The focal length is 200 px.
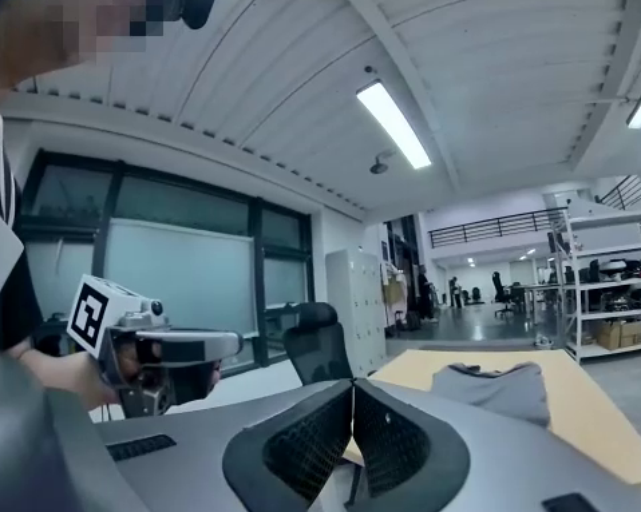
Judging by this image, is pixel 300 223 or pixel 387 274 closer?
pixel 300 223

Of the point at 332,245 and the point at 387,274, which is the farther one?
the point at 387,274

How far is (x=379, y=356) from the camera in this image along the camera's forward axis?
2793 mm

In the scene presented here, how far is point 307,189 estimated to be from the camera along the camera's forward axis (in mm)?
2947

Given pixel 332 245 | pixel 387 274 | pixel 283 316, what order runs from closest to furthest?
pixel 283 316, pixel 332 245, pixel 387 274

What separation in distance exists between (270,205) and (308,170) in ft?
2.416

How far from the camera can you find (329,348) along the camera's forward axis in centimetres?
124.1

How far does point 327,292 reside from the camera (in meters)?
2.926

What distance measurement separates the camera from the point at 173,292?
1881 mm

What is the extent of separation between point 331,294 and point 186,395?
2730 millimetres

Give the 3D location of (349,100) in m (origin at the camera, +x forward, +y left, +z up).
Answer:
(1.641, -0.220, 1.427)

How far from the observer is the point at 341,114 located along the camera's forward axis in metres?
1.802

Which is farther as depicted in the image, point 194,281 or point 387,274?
point 387,274

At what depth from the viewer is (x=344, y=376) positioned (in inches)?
46.87

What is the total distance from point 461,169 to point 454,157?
35.2 cm

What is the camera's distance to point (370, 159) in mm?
2496

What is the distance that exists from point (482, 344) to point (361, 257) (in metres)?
2.334

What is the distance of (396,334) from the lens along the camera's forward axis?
3748mm

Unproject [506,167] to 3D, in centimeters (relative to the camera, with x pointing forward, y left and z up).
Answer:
(220.3, -269.9, 145.3)

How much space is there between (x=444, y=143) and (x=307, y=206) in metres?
2.058

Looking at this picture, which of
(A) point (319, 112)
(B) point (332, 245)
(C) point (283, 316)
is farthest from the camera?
(B) point (332, 245)

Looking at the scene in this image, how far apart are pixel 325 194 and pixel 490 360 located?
3.033 meters

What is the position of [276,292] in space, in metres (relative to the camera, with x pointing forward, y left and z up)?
(2.775, 0.617, -0.491)
